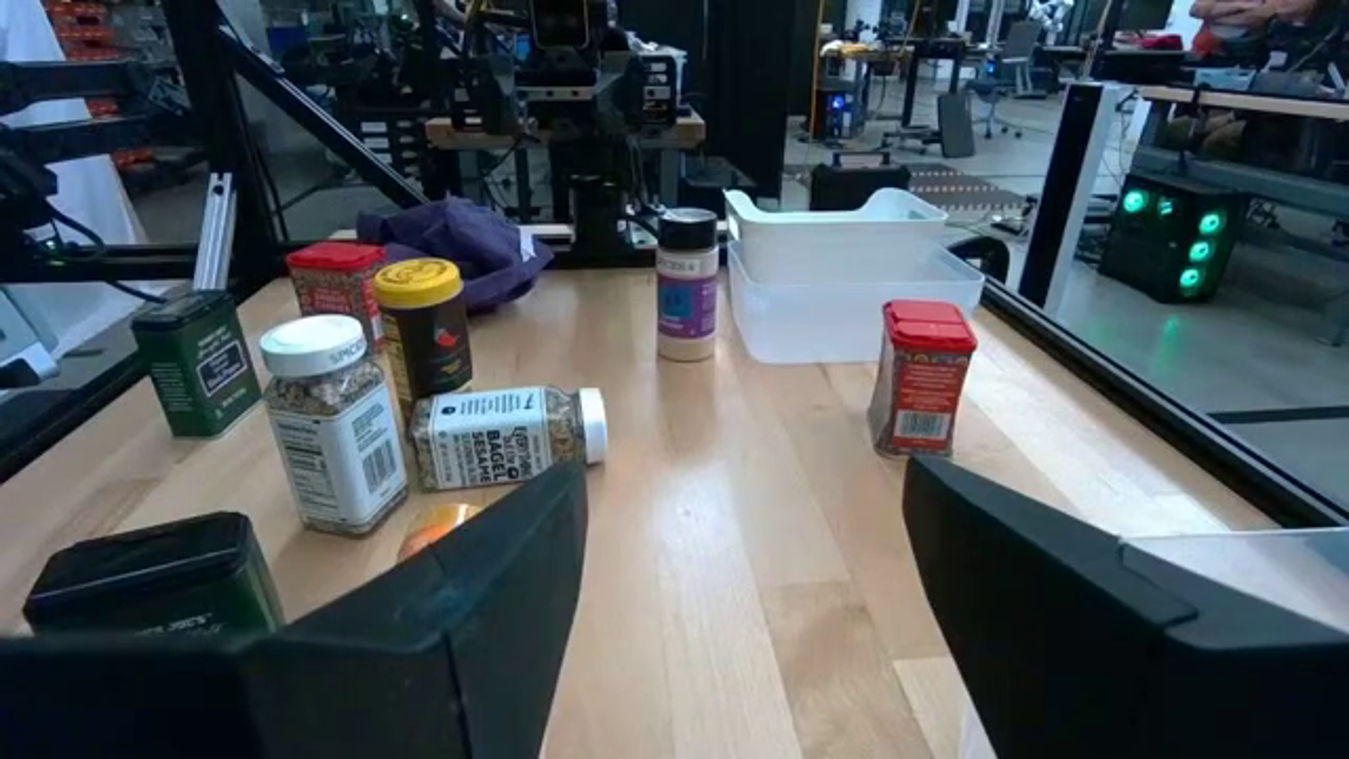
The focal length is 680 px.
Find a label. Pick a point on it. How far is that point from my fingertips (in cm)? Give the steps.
Where the fingertips would meet: at (741, 489), depth ≈ 10.9 cm
Label: at (490, 424), depth ≈ 37.9 cm
Ahead = object depth − fingertip depth = 37.9 − 10.9 = 27.0 cm
Right of the fingertips ≈ -11.4 cm
Down from the fingertips ≈ 1.0 cm
Distance = √(ahead² + right² + down²) = √(27.0² + (-11.4)² + 1.0²) = 29.3 cm
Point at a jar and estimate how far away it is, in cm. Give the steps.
Position in the image: (329, 407)
Opposite edges: (307, 317), (360, 531)
Apparent size = √((360 − 307)² + (531 − 317)²) = 220 px
Physical size ≈ 11.3 cm
Distance = focal length × physical size ÷ apparent size = 680 × 11.3 ÷ 220 = 34.9 cm
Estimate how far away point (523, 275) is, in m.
0.62
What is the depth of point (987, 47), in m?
4.24
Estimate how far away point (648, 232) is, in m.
0.78
